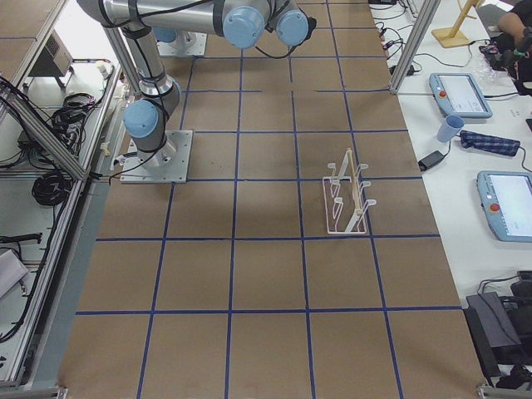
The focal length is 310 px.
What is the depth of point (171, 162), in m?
1.197
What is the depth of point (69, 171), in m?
1.899
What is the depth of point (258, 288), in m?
0.983
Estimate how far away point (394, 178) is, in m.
1.181
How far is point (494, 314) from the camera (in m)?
0.925
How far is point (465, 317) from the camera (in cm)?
92.8
